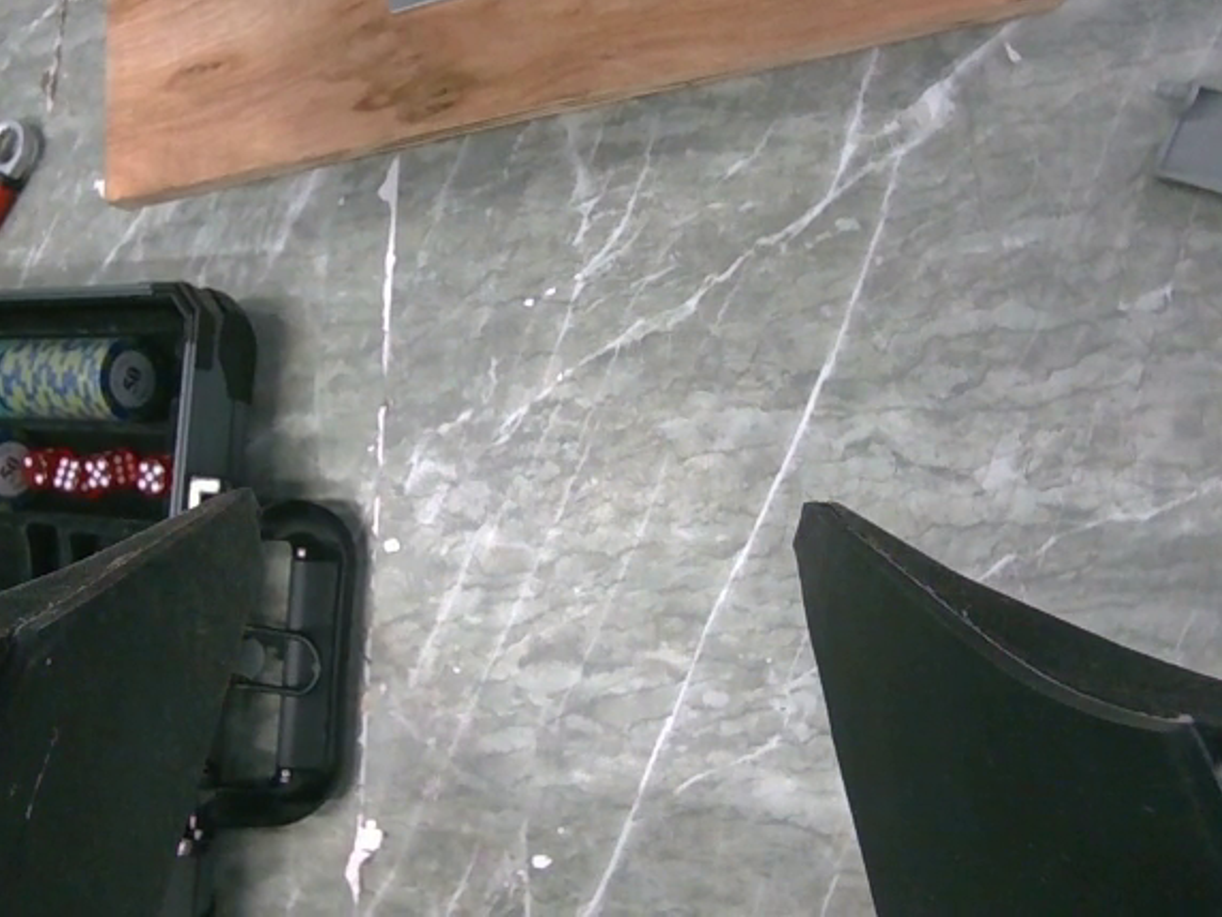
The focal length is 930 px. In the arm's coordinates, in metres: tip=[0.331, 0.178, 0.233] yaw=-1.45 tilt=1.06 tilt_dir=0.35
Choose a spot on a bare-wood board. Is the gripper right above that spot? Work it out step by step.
Bare-wood board: at (274, 78)
Going straight down, the gripper lands at: (766, 525)
Gap right in the picture ≈ -0.222 m
Gap up in the picture ≈ 0.213 m
Picture right, in the arm's axes = (cos(yaw), sin(yaw)) = (cos(-1.45), sin(-1.45)) = (0.121, -0.993)
Picture up, in the arm's axes = (-sin(yaw), cos(yaw)) = (0.993, 0.121)
Move = gap right × picture right + gap up × picture up = -0.222 × (0.121, -0.993) + 0.213 × (0.993, 0.121) = (0.185, 0.246) m
New position = tip + move = (0.331, 0.178) + (0.185, 0.246) = (0.516, 0.424) m
Length of the move = √(0.185² + 0.246²) = 0.308 m
Lined up (within 0.02 m)? 0.308 ≥ 0.02, so no
